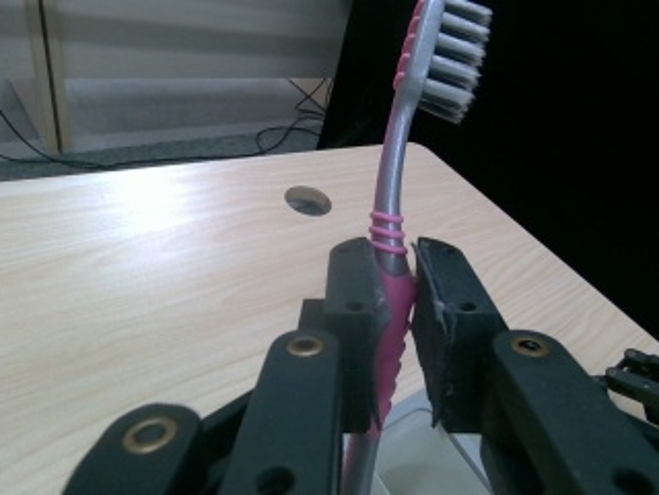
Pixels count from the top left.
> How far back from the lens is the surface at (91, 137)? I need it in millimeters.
Estimated at 1474 mm.
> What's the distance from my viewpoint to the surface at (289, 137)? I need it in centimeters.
Estimated at 188.6 cm.
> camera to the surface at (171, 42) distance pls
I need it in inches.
Close to 52.3 in.
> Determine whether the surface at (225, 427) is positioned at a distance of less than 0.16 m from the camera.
Yep
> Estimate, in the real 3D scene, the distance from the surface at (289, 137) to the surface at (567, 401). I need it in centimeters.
Best guess: 190.2 cm.
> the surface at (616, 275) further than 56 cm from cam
Yep
